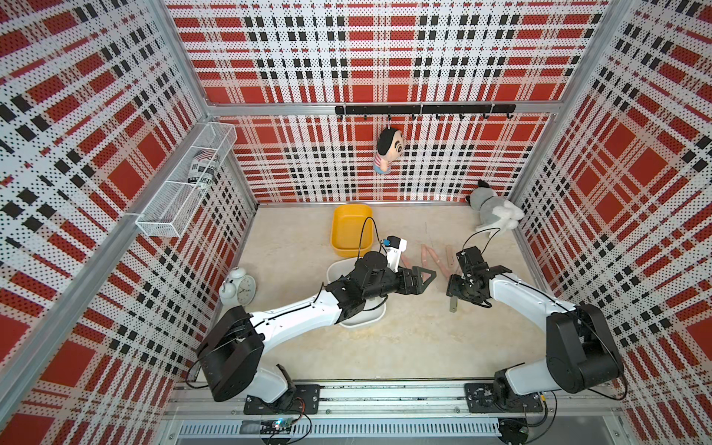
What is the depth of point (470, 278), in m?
0.69
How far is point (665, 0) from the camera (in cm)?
61.7
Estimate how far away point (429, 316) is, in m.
0.91
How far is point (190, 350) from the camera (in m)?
0.84
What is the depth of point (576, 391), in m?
0.43
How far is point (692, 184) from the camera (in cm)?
56.8
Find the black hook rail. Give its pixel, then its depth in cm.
(436, 109), 90.8 cm
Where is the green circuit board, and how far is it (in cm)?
(281, 425), 70.7 cm
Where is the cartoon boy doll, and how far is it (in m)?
(390, 142), 0.920 m
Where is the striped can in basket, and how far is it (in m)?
(204, 165), 0.762 m
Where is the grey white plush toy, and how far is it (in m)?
(498, 215), 1.044 m
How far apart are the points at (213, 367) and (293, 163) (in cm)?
84.8
